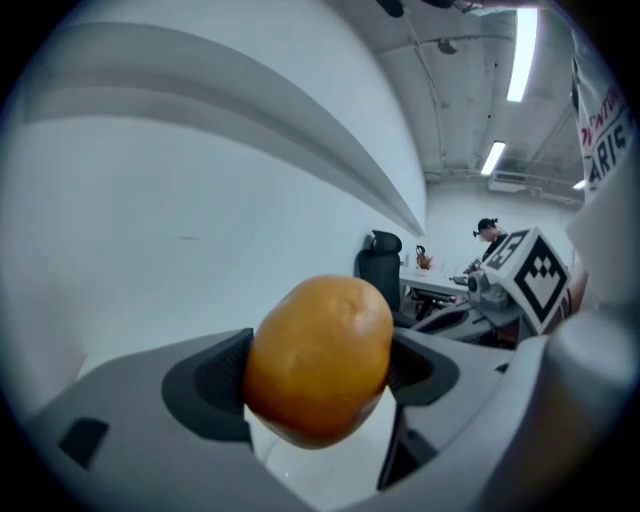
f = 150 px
What's the z-distance of pixel (432,190) from the camera?
[a] 1871 millimetres [b] 3543 millimetres
b
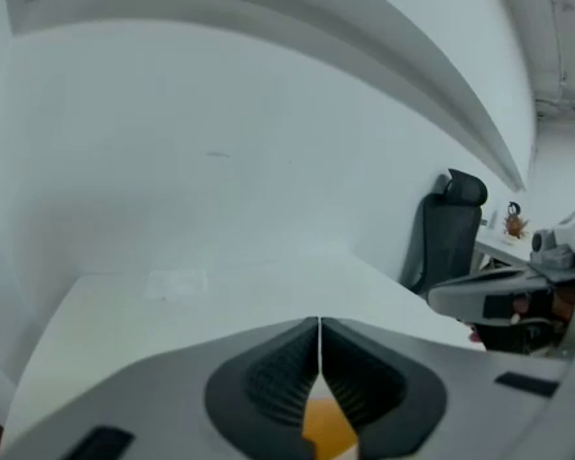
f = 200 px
What's the z-distance of pixel (480,215) from the camera?
[a] 374 millimetres [b] 551 millimetres [c] 812 millimetres [d] 1196 millimetres
c
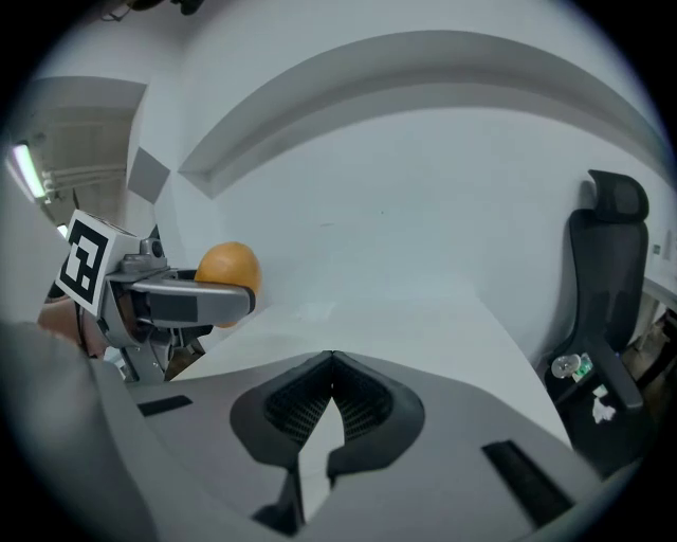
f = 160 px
What's the z-distance of pixel (392,199) from the camera?
[a] 245 millimetres [b] 409 millimetres
b
